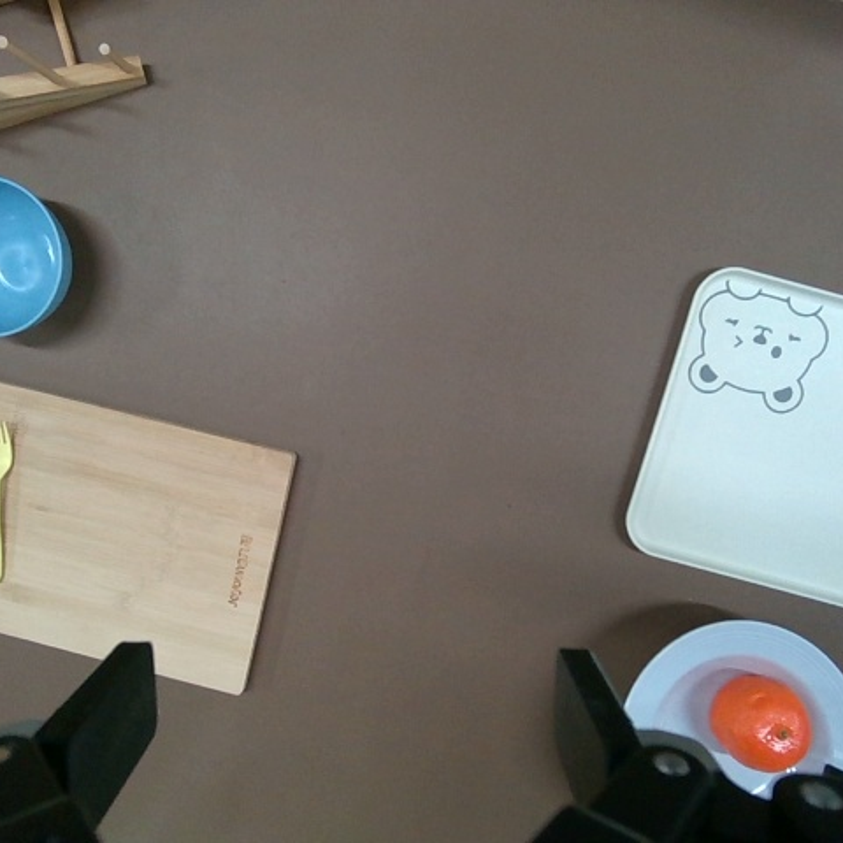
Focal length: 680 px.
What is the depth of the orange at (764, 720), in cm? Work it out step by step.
Physical size ≈ 7.6 cm
Opposite edges: (731, 753), (792, 693)
Apparent size = √((792 - 731)² + (753 - 693)²) = 86 px
Distance = focal length × physical size / apparent size = 680 × 7.6 / 86 = 60.1 cm
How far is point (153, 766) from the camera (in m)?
0.670
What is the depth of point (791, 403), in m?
0.603
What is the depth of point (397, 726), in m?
0.654
